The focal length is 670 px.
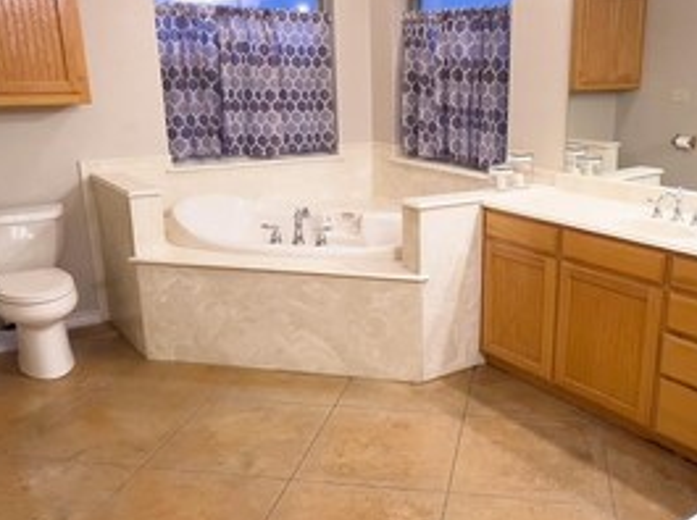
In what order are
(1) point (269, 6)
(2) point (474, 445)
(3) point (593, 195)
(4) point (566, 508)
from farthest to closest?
1. (1) point (269, 6)
2. (3) point (593, 195)
3. (2) point (474, 445)
4. (4) point (566, 508)

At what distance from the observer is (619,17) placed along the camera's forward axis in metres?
3.01

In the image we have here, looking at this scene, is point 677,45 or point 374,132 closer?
point 677,45

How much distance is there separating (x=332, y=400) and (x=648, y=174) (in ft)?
5.94

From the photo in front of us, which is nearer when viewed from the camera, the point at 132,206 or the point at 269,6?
the point at 132,206

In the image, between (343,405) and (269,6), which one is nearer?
(343,405)

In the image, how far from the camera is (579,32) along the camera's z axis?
3177 mm

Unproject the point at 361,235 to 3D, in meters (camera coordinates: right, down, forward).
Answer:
(0.12, -0.15, 4.18)

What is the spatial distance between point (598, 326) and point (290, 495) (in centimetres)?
137

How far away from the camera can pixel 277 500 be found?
2451mm

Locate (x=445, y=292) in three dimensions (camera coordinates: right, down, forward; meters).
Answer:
(0.50, 0.16, 3.20)

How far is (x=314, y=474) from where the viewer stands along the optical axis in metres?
2.59

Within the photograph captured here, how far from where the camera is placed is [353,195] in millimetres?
4897

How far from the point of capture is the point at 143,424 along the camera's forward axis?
3.06 metres

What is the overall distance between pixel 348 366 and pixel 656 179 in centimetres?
173

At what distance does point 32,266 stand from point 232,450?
1679mm

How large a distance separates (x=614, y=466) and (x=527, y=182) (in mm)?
1606

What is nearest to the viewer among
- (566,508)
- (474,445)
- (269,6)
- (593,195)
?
(566,508)

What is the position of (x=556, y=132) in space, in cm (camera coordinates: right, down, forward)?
(110, -66, 337)

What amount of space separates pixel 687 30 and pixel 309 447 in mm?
2382

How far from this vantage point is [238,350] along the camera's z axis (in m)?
3.55

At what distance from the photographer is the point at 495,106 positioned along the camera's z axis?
378 cm

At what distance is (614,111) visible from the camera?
3.10 m
